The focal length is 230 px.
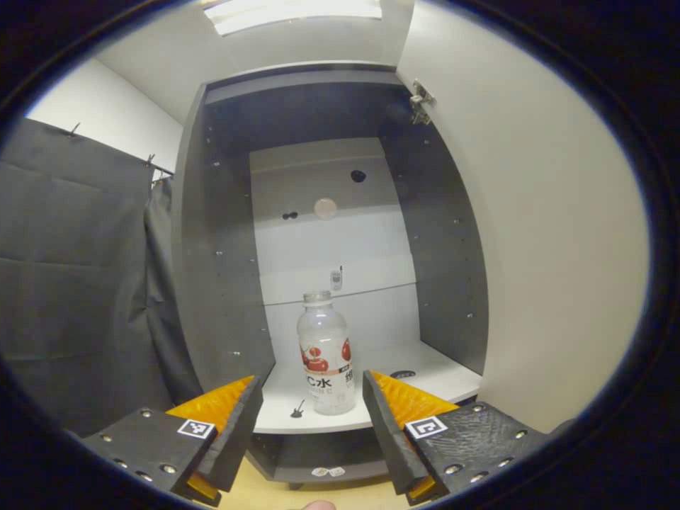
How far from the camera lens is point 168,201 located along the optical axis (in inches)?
37.36

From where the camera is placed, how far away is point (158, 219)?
0.879 m

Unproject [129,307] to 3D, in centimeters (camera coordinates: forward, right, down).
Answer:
(63.4, -89.7, 26.2)

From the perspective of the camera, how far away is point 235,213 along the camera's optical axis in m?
0.399

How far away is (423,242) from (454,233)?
0.382 ft

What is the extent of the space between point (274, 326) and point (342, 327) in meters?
0.285

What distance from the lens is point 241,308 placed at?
0.350 meters

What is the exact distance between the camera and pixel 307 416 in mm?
267

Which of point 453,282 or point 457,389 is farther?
point 453,282

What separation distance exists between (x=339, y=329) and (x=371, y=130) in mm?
558

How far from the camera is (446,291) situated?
393mm

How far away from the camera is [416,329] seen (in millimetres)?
521

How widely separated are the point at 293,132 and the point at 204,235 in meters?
0.390

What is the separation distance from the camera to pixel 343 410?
26.5 centimetres

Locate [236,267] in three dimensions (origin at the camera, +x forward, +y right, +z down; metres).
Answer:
(0.364, -0.180, 0.024)

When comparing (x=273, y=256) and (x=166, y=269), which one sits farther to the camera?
(x=166, y=269)

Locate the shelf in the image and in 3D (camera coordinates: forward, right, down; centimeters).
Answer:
(441, 379), at (31.5, 19.0, 24.3)

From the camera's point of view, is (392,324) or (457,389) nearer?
(457,389)
